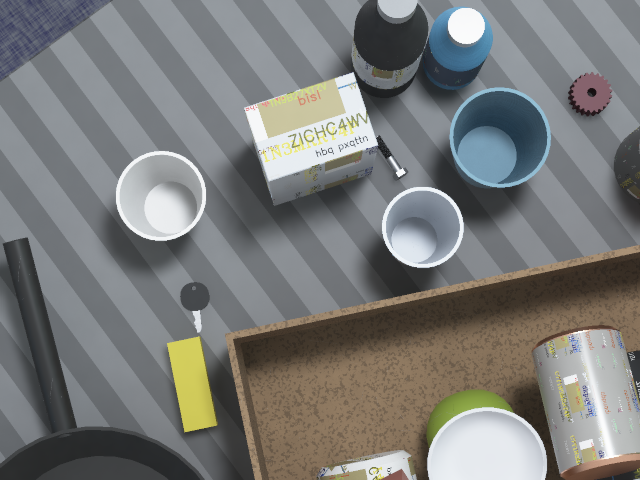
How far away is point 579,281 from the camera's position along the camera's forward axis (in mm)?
1311

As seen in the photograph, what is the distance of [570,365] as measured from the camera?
115.6 centimetres

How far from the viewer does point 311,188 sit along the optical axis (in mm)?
1285

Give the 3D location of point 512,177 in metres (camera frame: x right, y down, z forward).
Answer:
(0.168, -0.054, 1.286)

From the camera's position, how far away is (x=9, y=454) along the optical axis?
1.30 m

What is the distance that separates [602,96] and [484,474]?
1.160 feet

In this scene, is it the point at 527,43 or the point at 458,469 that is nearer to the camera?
the point at 458,469

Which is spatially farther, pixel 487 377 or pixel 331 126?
pixel 487 377

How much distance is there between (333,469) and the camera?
122.6 centimetres

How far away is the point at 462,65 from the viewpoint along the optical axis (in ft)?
4.06

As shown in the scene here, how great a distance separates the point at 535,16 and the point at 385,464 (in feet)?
1.41

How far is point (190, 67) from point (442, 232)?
0.27 metres

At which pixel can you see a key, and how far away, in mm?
(195,300), 1308 mm

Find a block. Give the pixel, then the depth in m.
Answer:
(192, 384), 1.287 m

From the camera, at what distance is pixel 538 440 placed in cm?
119.5

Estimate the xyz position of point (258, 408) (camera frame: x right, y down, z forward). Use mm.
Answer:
(-54, 148, 1299)

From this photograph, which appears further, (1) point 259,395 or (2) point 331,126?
(1) point 259,395

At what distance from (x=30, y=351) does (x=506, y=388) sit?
0.42m

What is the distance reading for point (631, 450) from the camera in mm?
1133
